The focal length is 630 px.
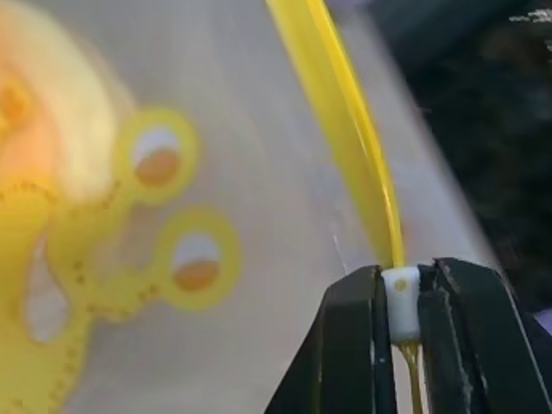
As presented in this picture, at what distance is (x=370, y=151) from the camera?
98 mm

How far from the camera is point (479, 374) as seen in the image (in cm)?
6.6

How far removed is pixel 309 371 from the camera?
7.2cm

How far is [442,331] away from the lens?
0.249ft

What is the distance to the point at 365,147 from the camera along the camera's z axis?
9.8 cm

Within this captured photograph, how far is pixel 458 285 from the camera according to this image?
0.271 ft

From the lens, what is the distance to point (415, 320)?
0.087 meters

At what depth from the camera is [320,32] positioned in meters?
0.095

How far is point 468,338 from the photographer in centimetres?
7.2
